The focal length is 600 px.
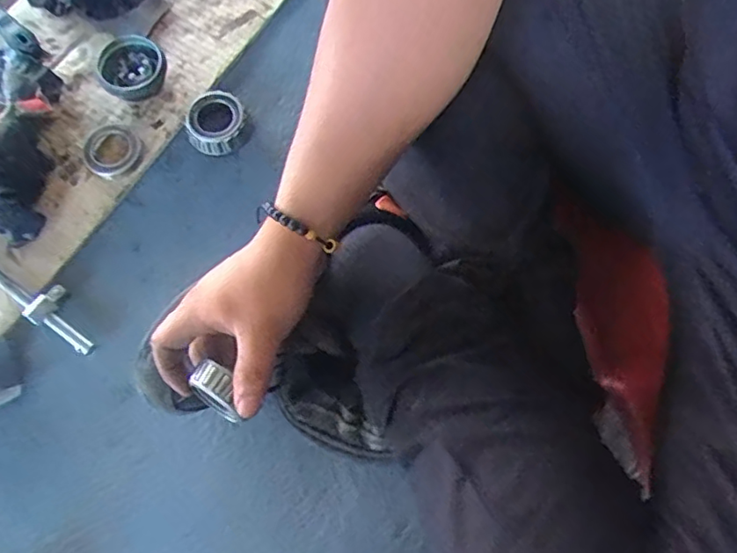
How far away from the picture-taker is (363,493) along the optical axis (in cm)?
54.9

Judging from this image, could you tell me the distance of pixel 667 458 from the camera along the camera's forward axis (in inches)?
13.44

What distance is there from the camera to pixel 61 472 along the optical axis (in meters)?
0.556

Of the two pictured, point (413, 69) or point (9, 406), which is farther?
point (9, 406)

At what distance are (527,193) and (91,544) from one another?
481 millimetres

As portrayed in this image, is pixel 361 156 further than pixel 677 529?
Yes

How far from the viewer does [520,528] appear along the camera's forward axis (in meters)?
0.337

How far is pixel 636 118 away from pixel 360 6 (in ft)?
0.648

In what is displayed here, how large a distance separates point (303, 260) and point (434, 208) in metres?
0.125

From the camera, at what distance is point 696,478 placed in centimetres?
32.7

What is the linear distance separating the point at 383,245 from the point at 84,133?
15.06 inches

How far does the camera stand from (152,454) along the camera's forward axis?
0.567 metres

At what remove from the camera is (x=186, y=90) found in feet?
2.179

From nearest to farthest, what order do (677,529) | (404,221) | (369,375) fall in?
1. (677,529)
2. (369,375)
3. (404,221)

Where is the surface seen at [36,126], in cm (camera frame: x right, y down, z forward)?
(-35.0, -15.9, 63.0)

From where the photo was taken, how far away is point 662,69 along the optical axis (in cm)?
39.1

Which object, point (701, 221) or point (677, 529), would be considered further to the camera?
point (701, 221)

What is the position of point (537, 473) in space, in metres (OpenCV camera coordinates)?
(0.098, 0.114, 0.354)

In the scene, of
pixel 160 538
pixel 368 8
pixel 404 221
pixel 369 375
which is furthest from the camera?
pixel 160 538

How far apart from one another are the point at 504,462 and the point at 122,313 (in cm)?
41.1

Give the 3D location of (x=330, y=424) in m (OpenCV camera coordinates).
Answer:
(-0.032, 0.123, 0.510)

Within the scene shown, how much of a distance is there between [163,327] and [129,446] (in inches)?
8.15

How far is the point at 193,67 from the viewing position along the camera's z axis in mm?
677
